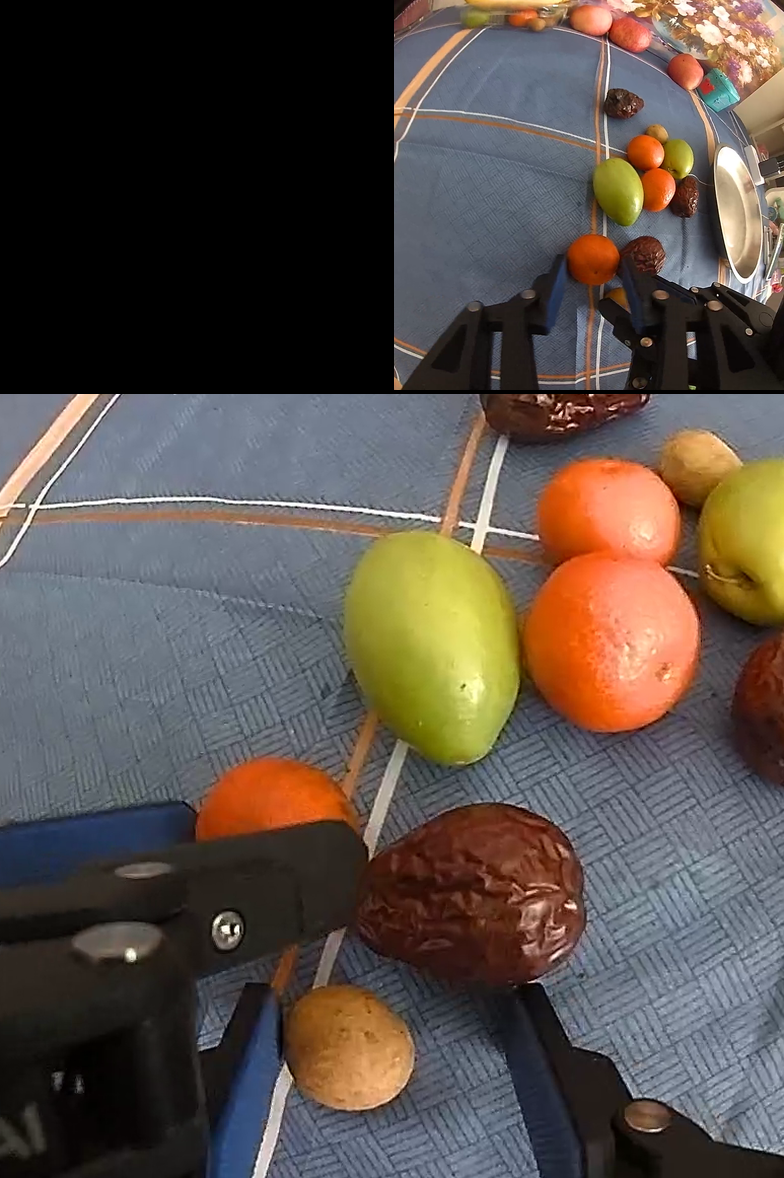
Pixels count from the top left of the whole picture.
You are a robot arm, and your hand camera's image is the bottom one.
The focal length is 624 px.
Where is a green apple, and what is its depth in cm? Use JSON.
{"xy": [773, 540], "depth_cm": 10.8}
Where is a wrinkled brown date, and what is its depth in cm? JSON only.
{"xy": [475, 892], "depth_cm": 10.9}
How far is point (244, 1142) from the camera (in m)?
0.080
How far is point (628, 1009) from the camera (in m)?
0.120
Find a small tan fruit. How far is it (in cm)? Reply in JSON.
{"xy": [352, 1045], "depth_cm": 11.3}
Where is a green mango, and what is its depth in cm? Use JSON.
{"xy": [432, 647], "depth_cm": 11.8}
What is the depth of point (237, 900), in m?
0.082
